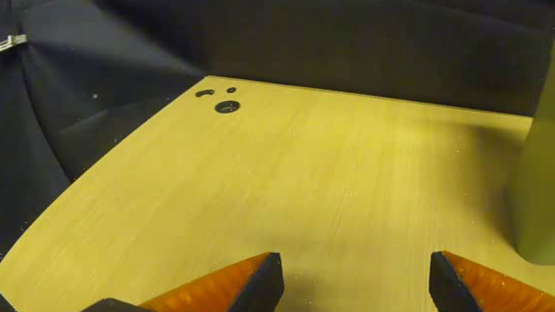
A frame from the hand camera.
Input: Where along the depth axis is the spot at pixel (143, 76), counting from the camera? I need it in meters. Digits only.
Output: 0.752
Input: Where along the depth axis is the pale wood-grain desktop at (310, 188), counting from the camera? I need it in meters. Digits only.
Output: 0.457
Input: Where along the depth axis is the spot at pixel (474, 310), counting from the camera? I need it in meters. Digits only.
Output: 0.087
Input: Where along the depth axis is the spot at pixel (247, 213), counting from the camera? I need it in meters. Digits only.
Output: 0.424
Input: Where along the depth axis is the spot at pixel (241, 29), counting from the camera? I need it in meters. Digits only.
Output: 0.590
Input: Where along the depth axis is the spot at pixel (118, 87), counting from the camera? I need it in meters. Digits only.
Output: 0.742
